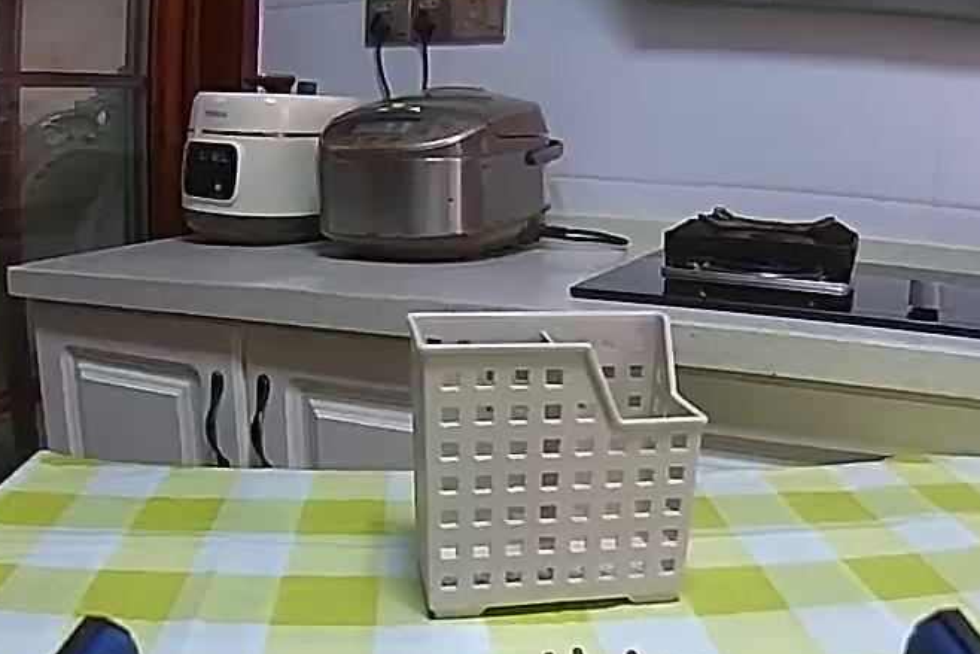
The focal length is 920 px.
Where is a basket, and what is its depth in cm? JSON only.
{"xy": [551, 468], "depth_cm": 45.9}
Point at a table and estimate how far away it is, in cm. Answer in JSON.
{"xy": [261, 580], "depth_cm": 50.5}
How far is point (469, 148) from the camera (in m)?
1.097
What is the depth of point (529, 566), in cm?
47.2
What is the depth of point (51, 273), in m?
1.079
